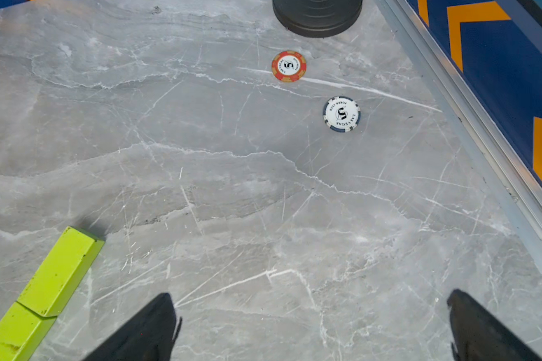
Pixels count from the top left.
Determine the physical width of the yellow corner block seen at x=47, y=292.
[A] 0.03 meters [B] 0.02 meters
A
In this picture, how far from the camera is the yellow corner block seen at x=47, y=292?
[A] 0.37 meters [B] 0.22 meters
B
